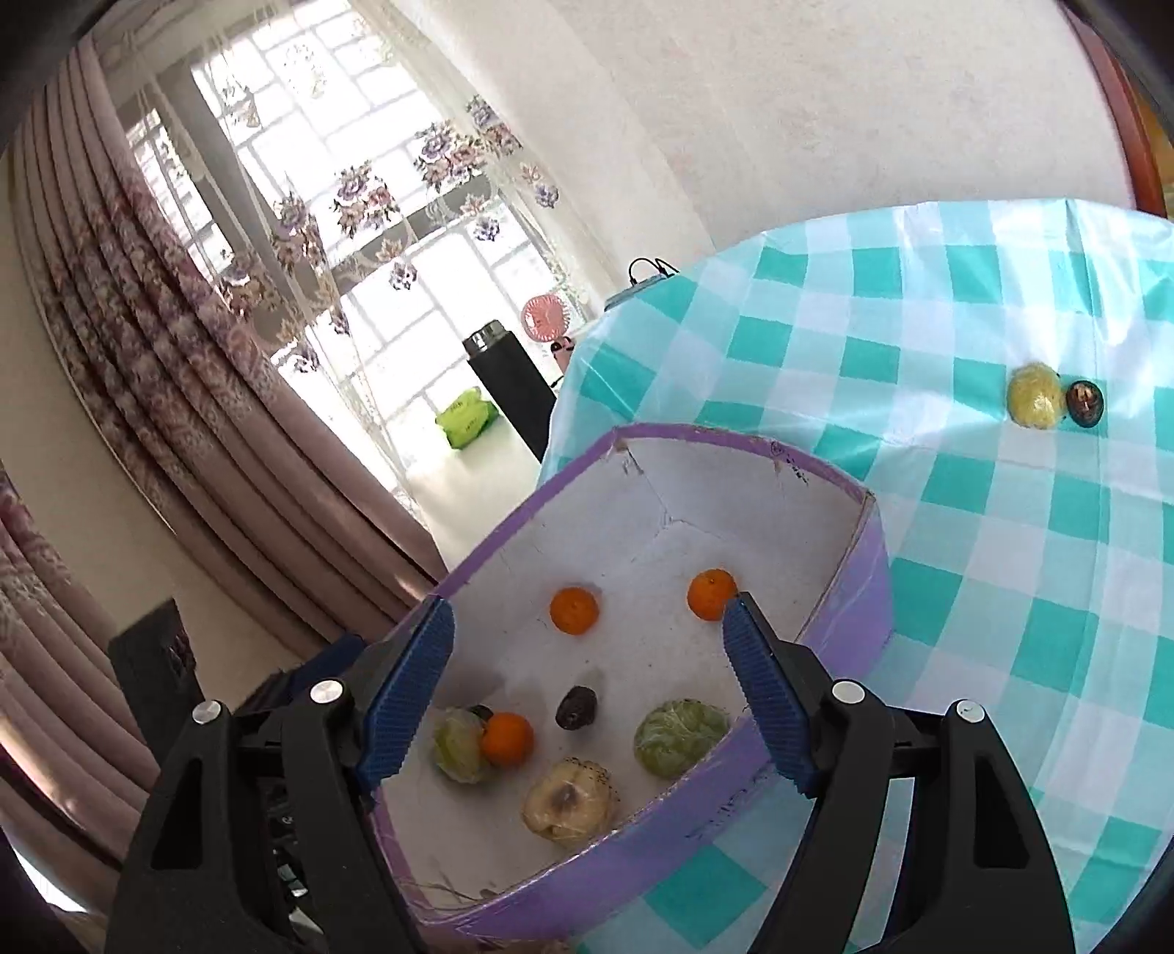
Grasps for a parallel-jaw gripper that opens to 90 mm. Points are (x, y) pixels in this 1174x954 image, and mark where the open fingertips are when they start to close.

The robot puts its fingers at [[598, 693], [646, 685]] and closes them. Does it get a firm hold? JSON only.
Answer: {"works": false, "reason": "finger_hits_object"}

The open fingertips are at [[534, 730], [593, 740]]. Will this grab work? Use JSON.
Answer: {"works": false, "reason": "slips"}

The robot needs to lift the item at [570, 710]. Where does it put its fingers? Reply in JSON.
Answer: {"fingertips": [[555, 731], [613, 693]]}

